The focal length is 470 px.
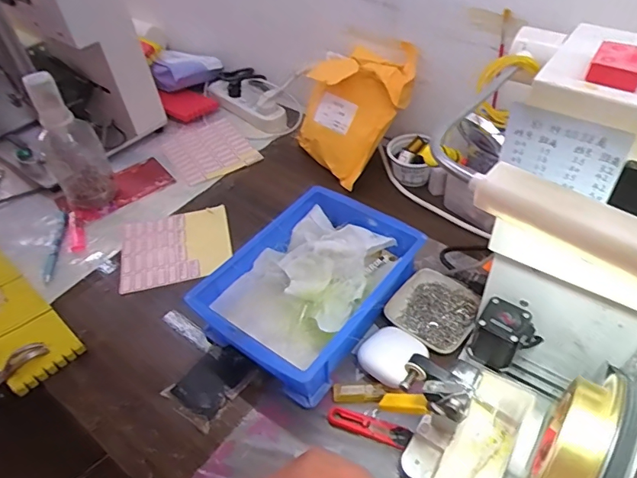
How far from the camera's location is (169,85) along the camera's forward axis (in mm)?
1101

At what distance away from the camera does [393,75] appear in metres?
0.718

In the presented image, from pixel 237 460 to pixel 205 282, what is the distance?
202 millimetres

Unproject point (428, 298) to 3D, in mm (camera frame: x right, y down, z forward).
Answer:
(139, 75, 591)

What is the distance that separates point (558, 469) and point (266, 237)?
0.423m

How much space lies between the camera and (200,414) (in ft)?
1.719

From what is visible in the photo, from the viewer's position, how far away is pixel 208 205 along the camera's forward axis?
800 mm

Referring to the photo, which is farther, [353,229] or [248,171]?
[248,171]

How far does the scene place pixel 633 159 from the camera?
0.903 feet

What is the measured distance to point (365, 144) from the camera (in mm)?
760

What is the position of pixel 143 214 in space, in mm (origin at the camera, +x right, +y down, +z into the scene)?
(-281, -40, 783)

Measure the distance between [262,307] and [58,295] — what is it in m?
0.300

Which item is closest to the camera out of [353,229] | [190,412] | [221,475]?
[221,475]

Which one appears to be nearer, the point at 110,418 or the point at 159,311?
the point at 110,418

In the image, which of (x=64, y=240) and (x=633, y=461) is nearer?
(x=633, y=461)

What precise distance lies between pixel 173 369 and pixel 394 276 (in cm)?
28.2

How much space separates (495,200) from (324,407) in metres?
0.376

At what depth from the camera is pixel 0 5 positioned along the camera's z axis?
0.908m

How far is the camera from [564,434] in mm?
281

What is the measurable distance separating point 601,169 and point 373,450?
34.4cm

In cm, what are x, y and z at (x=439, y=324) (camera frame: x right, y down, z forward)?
(14.5, 10.2, 55.6)

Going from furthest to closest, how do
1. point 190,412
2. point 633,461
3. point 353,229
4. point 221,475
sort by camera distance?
1. point 353,229
2. point 190,412
3. point 221,475
4. point 633,461

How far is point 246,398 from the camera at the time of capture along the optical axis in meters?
0.532
